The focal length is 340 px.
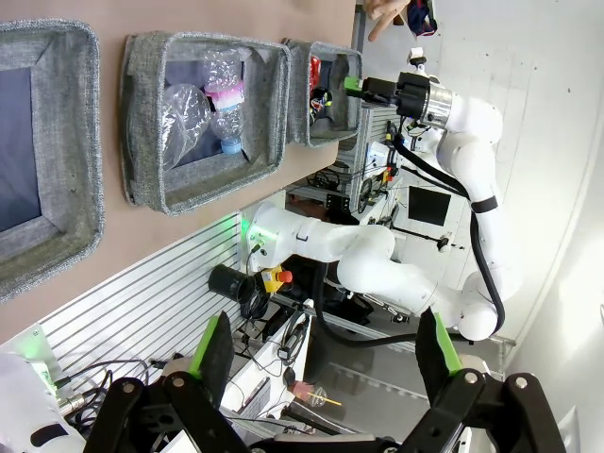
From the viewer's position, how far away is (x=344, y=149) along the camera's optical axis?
78.93 inches

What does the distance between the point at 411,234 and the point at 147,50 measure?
12.027 feet

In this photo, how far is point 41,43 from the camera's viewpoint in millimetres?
222

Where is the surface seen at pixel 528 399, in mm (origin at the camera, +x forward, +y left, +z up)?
(81, -69, -52)

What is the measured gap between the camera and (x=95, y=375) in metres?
0.564

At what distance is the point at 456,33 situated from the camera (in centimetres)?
279.9

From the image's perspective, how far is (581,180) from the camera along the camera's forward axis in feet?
8.666

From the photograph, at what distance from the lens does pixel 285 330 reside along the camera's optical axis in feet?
3.954

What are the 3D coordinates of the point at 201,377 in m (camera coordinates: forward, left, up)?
(0.103, 0.035, -0.049)

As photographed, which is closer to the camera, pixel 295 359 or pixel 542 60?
pixel 295 359

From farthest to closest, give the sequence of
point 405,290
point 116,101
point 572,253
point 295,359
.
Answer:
point 572,253 > point 295,359 > point 405,290 > point 116,101

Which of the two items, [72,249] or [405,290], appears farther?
[405,290]

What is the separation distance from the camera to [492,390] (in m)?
0.093

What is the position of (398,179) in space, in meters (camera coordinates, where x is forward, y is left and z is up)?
(2.703, -0.751, 0.422)

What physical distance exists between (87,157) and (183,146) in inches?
6.06

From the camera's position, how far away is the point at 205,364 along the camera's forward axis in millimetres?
110

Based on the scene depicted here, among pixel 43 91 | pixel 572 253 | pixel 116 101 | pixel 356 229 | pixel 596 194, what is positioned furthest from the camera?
pixel 572 253

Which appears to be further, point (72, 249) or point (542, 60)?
point (542, 60)

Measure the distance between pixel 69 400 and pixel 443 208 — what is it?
2.878 m

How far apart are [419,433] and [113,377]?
2.470 ft

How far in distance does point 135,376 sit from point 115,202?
0.498 metres

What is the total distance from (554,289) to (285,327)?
126.00 inches

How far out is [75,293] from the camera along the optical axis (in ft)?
1.202
